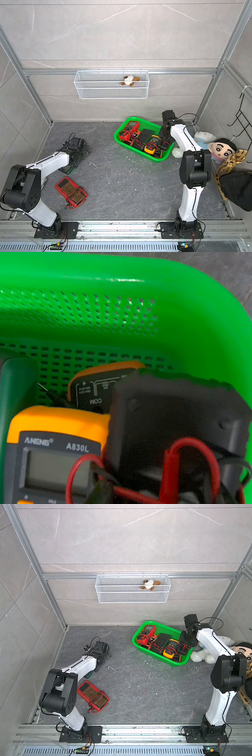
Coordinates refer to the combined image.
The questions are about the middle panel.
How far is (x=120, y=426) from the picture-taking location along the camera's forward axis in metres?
0.108

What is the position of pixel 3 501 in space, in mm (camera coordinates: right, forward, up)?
(-78, 165, -75)

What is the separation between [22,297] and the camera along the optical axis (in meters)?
0.161

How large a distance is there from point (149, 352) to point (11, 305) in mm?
116

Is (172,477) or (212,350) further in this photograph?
(212,350)

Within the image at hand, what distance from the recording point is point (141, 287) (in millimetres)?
123

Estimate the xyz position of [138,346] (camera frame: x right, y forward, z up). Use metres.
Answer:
(0.013, 0.213, 0.030)

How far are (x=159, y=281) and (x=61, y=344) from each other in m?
0.141

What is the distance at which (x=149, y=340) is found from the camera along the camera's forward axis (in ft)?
0.662

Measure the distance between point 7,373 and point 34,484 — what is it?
0.215 ft

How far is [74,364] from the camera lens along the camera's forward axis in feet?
0.754

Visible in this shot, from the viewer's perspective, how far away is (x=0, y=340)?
246 mm

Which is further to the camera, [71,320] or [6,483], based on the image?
[71,320]

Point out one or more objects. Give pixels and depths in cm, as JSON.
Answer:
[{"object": "basket", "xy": [199, 280], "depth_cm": 11.1}, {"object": "dark meter", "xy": [176, 412], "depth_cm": 9.9}]

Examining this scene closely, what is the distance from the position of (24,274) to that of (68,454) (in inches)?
3.94

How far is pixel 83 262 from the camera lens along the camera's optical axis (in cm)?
12.5

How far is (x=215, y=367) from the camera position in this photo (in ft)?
0.439
